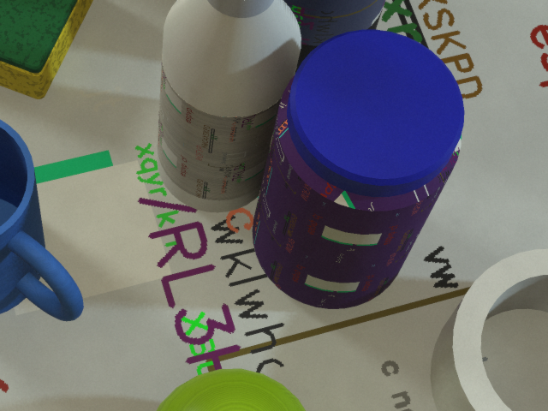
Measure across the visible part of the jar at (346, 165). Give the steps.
True size: about 7.6 cm
Opposite edges: (274, 129), (432, 208)
Size in pixels = sqrt((432 - 274)^2 + (208 - 129)^2) = 177 px
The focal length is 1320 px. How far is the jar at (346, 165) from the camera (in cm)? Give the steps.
Depth = focal length * true size / size in pixels = 1320 * 7.6 / 177 = 56.7 cm
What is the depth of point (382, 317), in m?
0.651
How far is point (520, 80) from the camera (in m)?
0.715
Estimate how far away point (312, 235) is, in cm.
57.3
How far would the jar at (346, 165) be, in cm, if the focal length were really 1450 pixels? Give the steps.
Depth = focal length * true size / size in pixels = 1450 * 7.6 / 177 = 62.3 cm
